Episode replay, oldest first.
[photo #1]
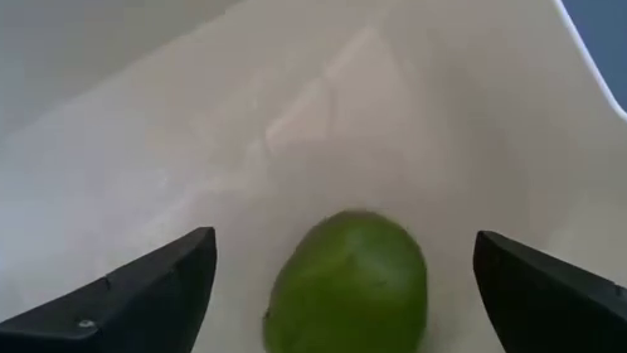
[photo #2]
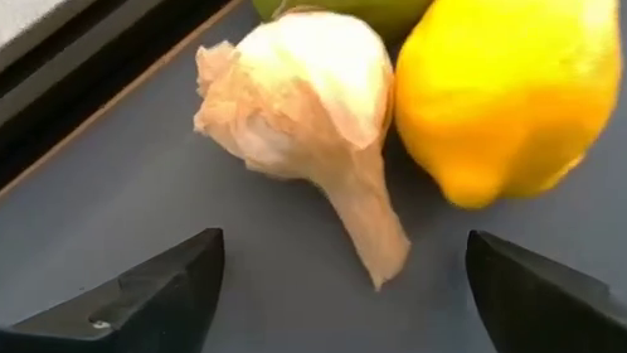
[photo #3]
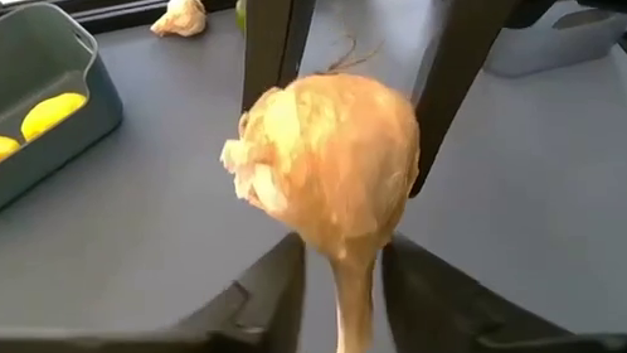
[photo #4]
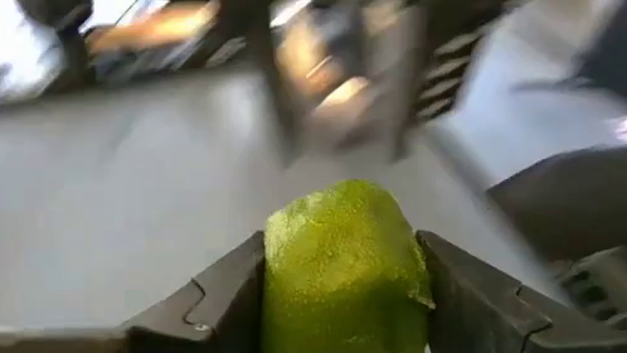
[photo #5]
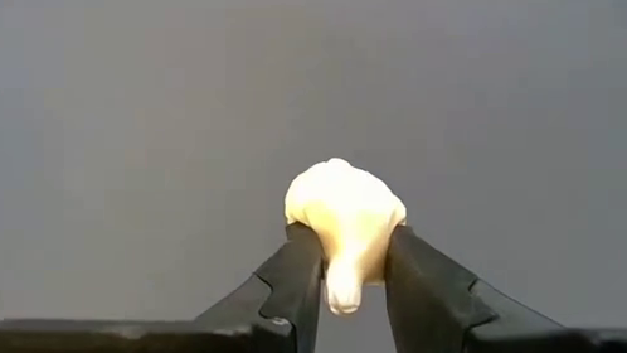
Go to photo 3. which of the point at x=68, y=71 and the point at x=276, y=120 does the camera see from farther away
Farther: the point at x=68, y=71
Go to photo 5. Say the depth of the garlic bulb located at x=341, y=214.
I'd estimate 9.8 cm.
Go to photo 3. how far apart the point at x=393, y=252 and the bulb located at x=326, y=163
Straight line: 2.9 cm.
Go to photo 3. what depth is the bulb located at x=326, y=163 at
Around 7.9 cm.
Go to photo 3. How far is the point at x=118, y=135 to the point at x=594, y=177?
About 42.8 cm apart.
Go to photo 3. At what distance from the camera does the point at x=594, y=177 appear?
32.0 cm.
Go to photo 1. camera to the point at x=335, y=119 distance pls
I'd estimate 15.1 cm.
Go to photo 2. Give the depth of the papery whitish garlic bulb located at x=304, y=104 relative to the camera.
I'd estimate 8.4 cm.
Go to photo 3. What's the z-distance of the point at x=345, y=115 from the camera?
Roughly 8.0 cm.
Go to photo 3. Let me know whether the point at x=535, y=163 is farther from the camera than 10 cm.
Yep
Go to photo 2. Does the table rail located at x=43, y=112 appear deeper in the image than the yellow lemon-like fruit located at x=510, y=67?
Yep
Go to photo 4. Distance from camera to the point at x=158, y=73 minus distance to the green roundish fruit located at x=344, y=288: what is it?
Roughly 44.9 cm farther from the camera.
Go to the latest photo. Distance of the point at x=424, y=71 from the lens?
Roughly 18.3 cm.
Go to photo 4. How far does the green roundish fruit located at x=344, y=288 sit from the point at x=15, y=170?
Best guess: 46.0 cm.
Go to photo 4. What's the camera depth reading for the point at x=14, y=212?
Around 38.0 cm.
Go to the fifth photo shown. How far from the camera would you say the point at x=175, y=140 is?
The camera is 18.0 cm from the point at x=175, y=140.
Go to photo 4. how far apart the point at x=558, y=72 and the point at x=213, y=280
Approximately 249.4 cm.
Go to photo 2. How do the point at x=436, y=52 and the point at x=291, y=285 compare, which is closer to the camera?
The point at x=436, y=52.
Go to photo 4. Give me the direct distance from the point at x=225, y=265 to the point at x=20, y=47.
Around 60.8 cm, point to point.
